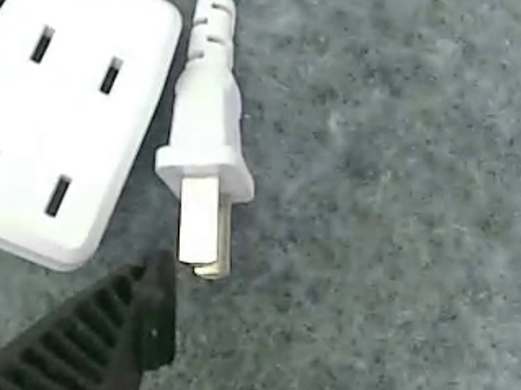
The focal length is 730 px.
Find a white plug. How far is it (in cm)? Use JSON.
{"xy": [203, 167], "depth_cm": 12.3}
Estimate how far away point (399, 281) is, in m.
0.147
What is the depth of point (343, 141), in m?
0.149
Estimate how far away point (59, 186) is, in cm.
11.6
